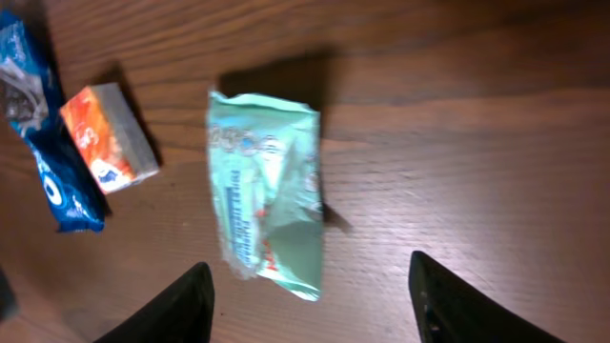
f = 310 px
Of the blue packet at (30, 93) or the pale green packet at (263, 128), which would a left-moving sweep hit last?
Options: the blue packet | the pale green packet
the blue packet
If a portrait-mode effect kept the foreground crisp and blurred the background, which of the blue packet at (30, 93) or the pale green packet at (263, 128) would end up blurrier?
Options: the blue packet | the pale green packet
the blue packet
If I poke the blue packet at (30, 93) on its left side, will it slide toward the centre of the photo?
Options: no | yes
yes
